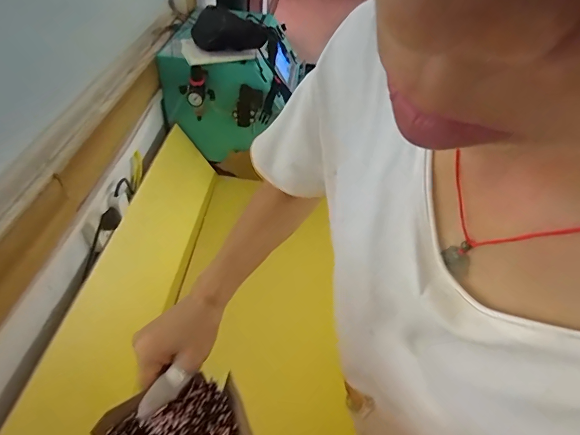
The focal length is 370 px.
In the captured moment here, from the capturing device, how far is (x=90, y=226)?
2.284ft

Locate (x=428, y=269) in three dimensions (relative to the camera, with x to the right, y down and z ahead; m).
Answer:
(0.084, 0.032, 0.227)

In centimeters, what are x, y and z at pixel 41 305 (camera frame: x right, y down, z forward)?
(-40.2, 14.2, 60.4)

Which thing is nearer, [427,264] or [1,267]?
[427,264]

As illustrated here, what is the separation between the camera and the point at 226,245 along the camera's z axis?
430mm

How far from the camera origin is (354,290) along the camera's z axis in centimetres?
35.3

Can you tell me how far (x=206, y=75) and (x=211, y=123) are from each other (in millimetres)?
136

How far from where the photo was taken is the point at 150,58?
3.028 feet

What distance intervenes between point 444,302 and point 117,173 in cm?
71.9

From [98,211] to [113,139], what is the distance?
15.7 cm

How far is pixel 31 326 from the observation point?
0.60 meters

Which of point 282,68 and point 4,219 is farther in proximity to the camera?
point 282,68

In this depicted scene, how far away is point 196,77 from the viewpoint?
92.8 centimetres

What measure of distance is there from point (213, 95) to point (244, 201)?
1.139 feet

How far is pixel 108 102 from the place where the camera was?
77.0cm

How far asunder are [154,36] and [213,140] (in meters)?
0.31

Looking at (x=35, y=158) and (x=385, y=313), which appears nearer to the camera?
(x=385, y=313)

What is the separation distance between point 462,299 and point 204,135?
0.96 meters

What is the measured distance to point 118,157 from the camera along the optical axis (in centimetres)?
80.2

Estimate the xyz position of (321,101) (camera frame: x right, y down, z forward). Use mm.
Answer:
(27, -98, 318)

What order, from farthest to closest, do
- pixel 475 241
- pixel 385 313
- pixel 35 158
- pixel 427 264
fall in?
pixel 35 158, pixel 385 313, pixel 427 264, pixel 475 241

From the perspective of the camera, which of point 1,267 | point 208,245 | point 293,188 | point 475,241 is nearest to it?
point 475,241

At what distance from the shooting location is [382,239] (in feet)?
0.90
